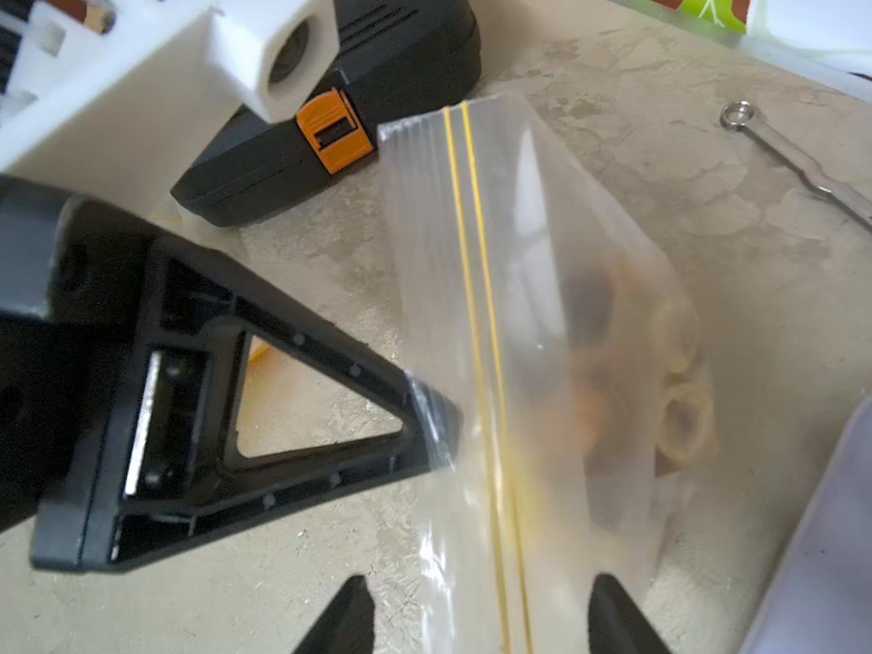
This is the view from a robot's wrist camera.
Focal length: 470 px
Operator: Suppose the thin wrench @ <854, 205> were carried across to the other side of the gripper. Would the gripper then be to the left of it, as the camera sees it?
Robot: No.
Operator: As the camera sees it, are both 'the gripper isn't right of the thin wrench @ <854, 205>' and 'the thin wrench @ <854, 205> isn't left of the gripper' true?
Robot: Yes.
